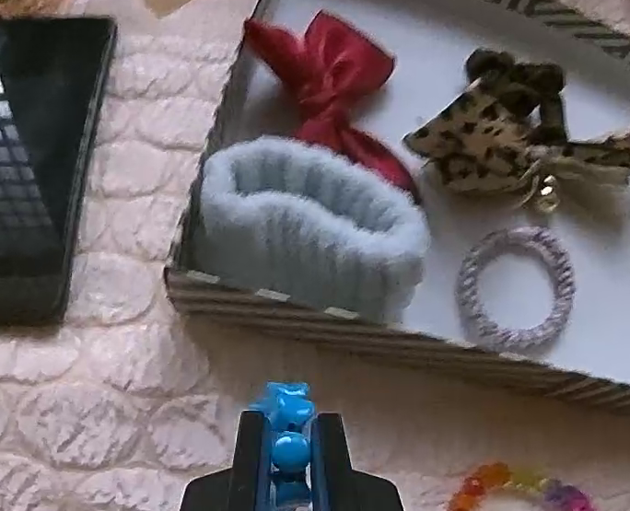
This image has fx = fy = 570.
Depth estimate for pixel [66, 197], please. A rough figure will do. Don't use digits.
Two hundred six millimetres.

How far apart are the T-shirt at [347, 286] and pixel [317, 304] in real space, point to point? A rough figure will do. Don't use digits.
No T-shirt in this image.

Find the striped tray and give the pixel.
[475, 355]

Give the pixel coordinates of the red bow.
[325, 84]

